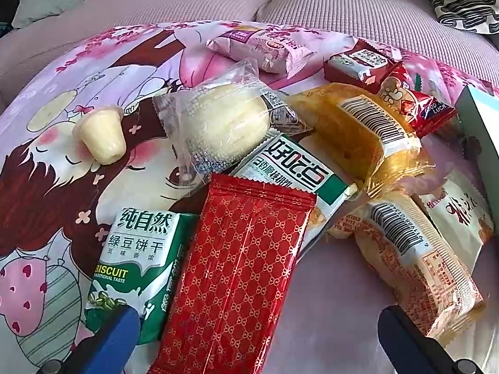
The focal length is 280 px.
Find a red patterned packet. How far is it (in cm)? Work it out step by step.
Location: (236, 293)
Edges: (181, 272), (282, 305)
Apparent size = √((282 - 181)² + (305 - 272)²) = 106 px
True size ≈ 5.4 cm
Distance = focal length · true size / apparent size = 280 · 5.4 / 106 = 14.3 cm
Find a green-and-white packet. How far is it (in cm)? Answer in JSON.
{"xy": [296, 170], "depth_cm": 16.2}
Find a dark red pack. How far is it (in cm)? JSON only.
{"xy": [360, 63], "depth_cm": 23.0}
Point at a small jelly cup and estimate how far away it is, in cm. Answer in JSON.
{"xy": [102, 133], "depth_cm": 18.4}
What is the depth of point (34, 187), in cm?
18.4
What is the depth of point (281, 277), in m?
0.133
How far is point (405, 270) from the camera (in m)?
0.118
